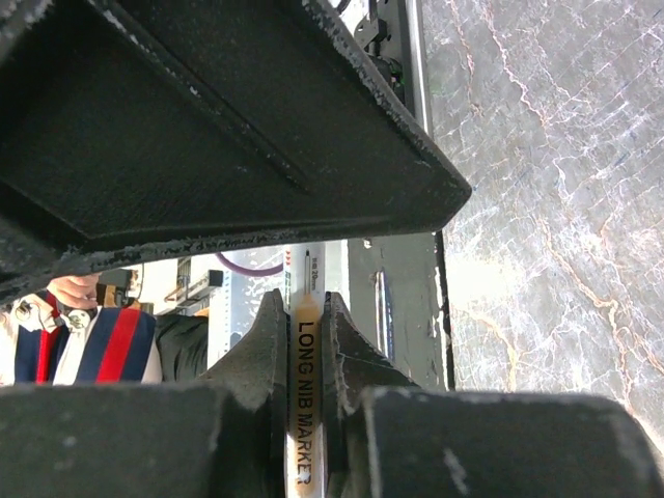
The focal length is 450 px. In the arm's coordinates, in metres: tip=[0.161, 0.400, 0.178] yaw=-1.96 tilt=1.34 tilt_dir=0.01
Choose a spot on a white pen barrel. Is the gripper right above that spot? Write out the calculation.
White pen barrel: at (306, 354)
Where the gripper would land: (589, 318)
Gap right in the image ≈ 0.047 m (measured parallel to the ground, though from here the point appears left of the landing spot)
Gap up in the image ≈ -0.017 m
Image right, in the arm's axes = (cos(yaw), sin(yaw)) = (cos(-1.96), sin(-1.96)) = (-0.379, -0.925)
Image up, in the arm's axes = (-sin(yaw), cos(yaw)) = (0.925, -0.379)
Move = gap right × image right + gap up × image up = 0.047 × (-0.379, -0.925) + (-0.017) × (0.925, -0.379) = (-0.034, -0.037) m
Target = tip + move = (0.161, 0.400) + (-0.034, -0.037) = (0.127, 0.363) m
Length of the move = √((-0.034)² + (-0.037)²) = 0.050 m
Lined up (within 0.02 m)? 0.050 ≥ 0.02, so no
